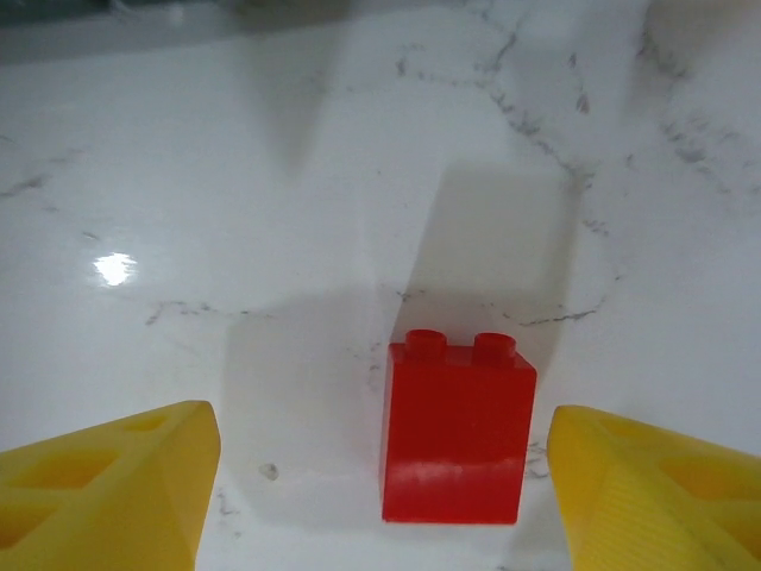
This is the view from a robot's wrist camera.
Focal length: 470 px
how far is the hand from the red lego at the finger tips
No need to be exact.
2 centimetres.
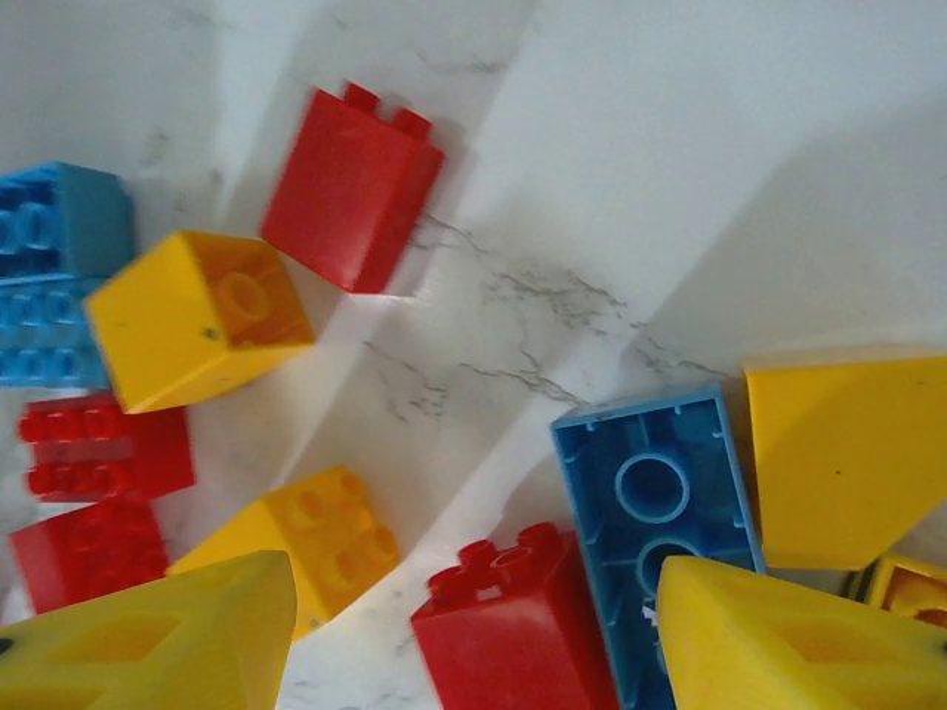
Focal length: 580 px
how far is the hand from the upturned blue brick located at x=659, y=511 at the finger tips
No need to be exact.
4 centimetres.
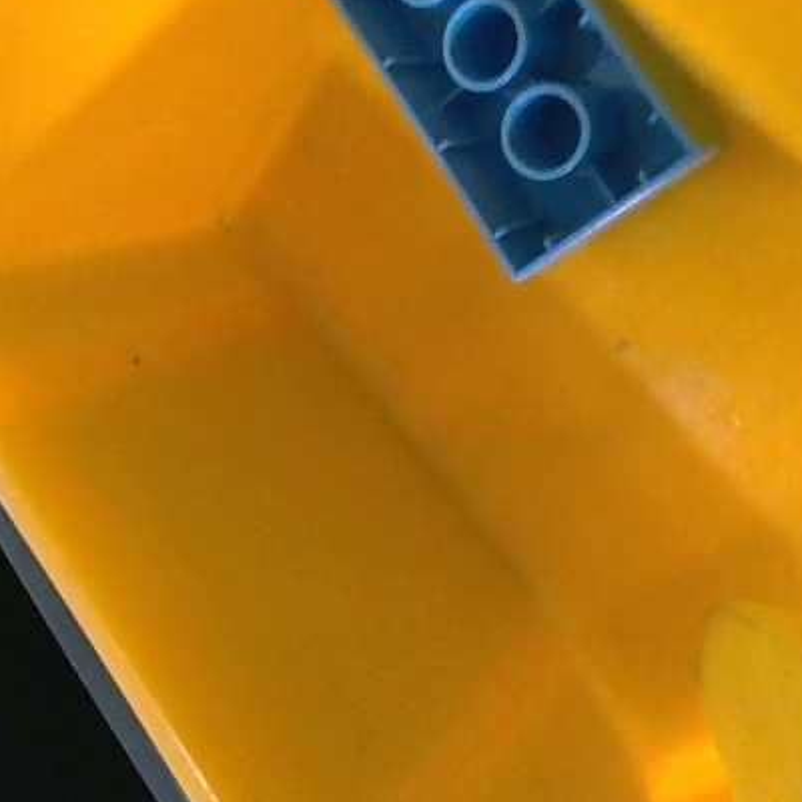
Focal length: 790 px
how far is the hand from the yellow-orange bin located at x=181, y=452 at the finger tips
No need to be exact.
5 centimetres.
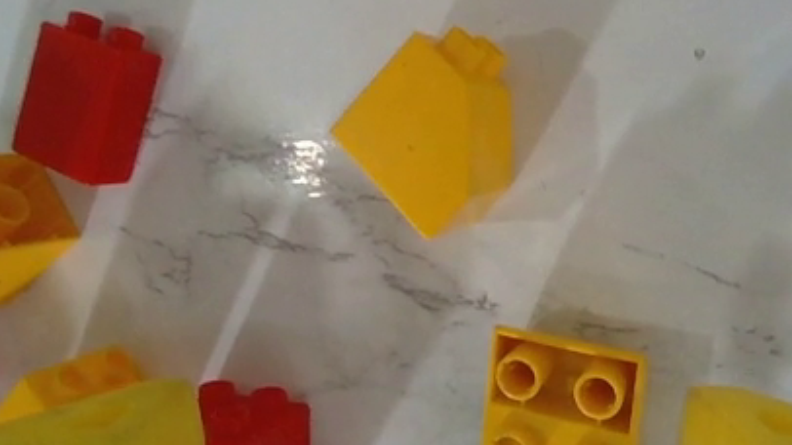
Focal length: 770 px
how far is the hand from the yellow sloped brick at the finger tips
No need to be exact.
7 centimetres.
